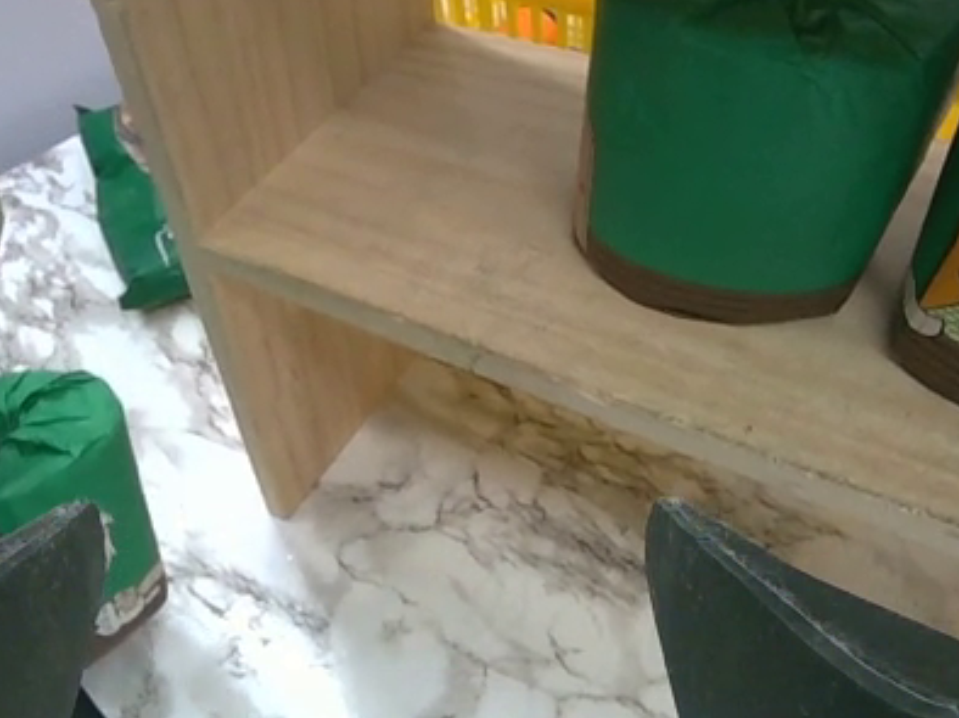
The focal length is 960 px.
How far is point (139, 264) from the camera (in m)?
0.68
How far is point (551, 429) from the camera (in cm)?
59.3
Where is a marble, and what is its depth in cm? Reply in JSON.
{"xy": [393, 694], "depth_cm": 49.1}
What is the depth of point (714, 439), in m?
0.32
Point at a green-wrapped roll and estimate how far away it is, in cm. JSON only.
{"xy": [787, 32], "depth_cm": 26.0}
